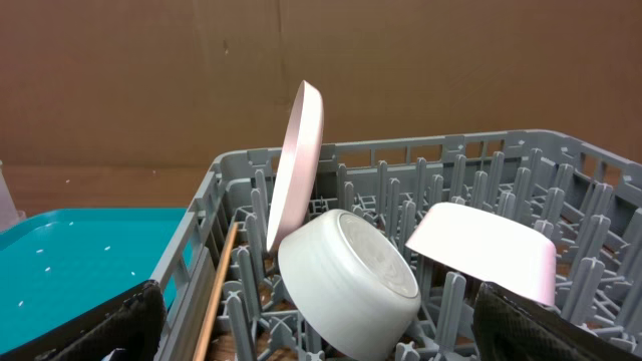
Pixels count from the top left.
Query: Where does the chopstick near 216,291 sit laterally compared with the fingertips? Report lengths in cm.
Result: left: 10.1
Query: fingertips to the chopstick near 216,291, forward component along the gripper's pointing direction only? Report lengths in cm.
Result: 17.0
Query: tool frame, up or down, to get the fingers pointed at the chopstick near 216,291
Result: down
